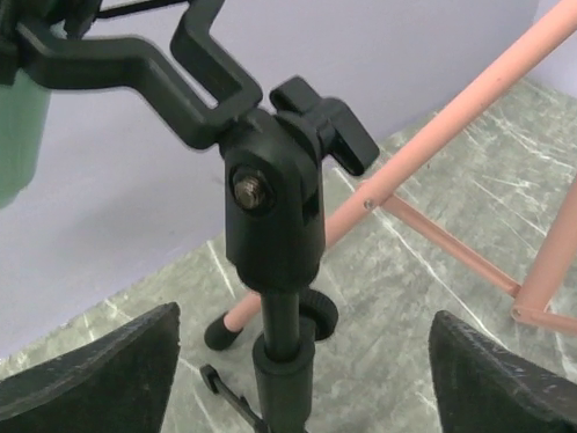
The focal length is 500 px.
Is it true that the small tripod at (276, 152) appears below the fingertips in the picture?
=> No.
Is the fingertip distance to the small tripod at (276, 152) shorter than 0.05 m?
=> No.
